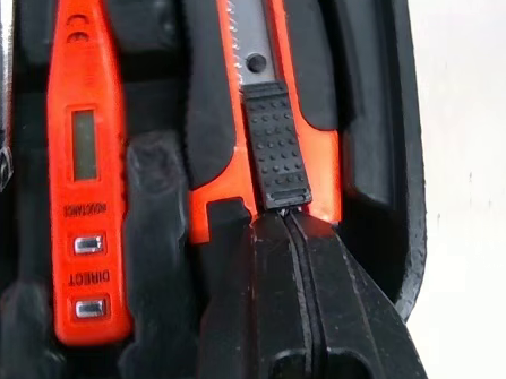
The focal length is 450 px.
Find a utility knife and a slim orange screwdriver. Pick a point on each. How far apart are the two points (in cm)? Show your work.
Utility knife: at (248, 43), depth ~ 10.3 cm
Slim orange screwdriver: at (84, 156), depth ~ 9.8 cm
Gap in the image plane ~ 4.5 cm
Depth gap = 10.3 - 9.8 = 0.5 cm
Distance = sqrt(gap in the image plane**2 + depth gap**2) = sqrt(4.5**2 + 0.5**2) = 4.5 cm
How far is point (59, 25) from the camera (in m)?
0.10
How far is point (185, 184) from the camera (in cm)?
9.6
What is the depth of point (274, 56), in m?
0.10
